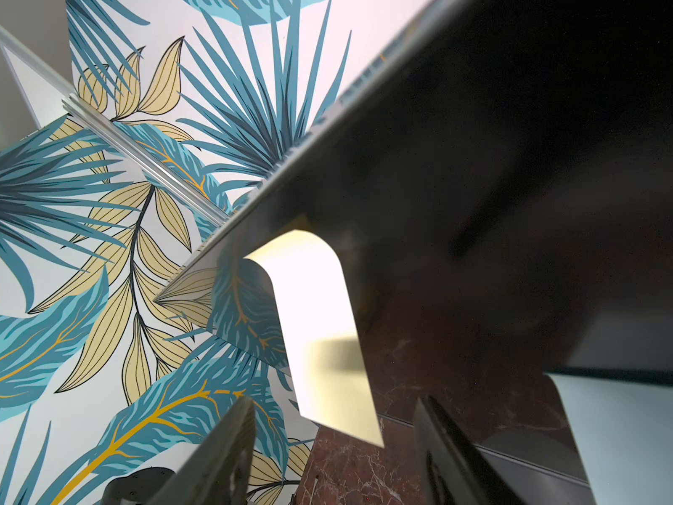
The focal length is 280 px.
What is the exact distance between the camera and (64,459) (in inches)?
21.14

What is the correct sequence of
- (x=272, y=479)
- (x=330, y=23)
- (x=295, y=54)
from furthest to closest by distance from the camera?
1. (x=272, y=479)
2. (x=295, y=54)
3. (x=330, y=23)

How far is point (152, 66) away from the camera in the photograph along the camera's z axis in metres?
0.525

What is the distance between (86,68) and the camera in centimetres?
58.8

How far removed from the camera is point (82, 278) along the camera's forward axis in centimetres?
60.9

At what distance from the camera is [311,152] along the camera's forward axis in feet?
0.218

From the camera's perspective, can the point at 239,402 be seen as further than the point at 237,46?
No

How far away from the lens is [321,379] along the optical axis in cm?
11.3

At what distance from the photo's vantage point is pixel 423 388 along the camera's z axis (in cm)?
19.8

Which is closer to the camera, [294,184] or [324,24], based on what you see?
[294,184]

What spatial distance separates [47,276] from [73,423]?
0.280 m

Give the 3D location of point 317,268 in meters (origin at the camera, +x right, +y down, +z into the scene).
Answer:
(-0.007, 0.005, 0.105)

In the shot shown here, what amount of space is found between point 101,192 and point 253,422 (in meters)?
0.801

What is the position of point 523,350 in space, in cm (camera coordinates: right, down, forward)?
(6.7, 3.3, 10.3)

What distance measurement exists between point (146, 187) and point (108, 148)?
0.117 meters

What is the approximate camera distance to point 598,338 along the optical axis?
0.081 meters

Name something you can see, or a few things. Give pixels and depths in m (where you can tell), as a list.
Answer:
- pale yellow square sticky note [316,306]: 0.109 m
- large flat black-screened monitor [504,153]

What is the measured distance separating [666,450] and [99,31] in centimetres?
80.8
